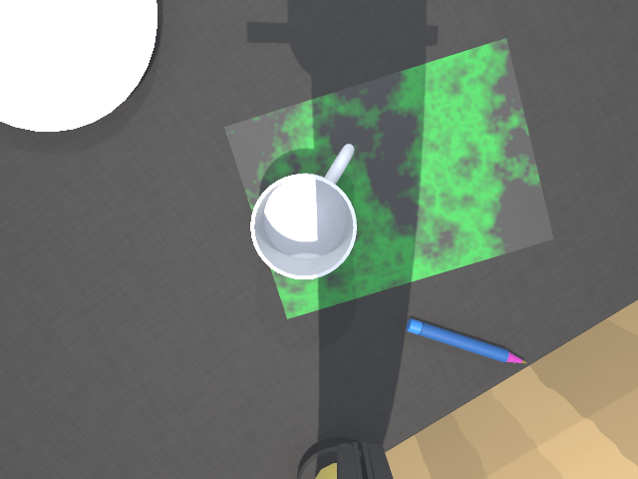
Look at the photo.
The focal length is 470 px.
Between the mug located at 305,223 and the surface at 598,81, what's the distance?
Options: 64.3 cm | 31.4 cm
31.4 cm
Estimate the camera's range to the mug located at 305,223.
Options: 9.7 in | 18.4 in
18.4 in
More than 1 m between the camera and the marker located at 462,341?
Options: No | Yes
No
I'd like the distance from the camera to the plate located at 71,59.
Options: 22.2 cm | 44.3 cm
44.3 cm
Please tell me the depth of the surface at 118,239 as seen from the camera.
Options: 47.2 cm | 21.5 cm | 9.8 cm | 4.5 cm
47.2 cm
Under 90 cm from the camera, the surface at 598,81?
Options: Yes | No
Yes
